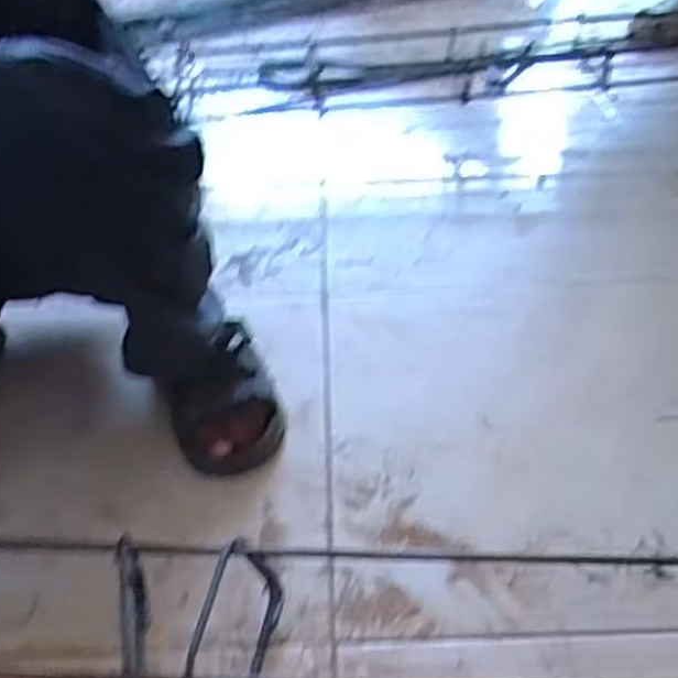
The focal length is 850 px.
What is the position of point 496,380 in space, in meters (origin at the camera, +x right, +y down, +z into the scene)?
(0.164, 0.043, 0.887)

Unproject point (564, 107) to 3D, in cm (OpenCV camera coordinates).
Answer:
(34.9, -36.0, 134.1)

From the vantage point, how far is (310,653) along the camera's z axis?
678 millimetres

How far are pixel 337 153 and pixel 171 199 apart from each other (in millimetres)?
711

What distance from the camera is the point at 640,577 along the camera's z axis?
0.708m

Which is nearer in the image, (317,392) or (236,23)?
(317,392)

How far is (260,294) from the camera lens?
1049 mm

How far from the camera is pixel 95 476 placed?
2.701 feet

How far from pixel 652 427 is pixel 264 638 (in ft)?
1.356

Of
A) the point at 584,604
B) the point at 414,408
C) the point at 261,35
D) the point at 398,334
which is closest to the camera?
the point at 584,604

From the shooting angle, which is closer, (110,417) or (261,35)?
(110,417)

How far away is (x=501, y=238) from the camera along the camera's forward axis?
1105 millimetres

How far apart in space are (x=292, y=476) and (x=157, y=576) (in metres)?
0.156

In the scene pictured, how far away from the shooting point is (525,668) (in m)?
0.664

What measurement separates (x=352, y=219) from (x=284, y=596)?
608mm

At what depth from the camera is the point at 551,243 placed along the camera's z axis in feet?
3.511

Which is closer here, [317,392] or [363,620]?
[363,620]

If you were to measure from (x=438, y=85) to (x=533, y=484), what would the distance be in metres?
0.757

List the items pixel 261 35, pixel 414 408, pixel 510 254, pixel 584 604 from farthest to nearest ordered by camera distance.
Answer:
pixel 261 35 → pixel 510 254 → pixel 414 408 → pixel 584 604

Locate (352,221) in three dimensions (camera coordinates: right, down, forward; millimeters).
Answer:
(19, -160, 1169)

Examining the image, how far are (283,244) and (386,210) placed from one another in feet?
0.532

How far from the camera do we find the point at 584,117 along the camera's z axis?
1323 mm

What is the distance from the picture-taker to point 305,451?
32.95 inches
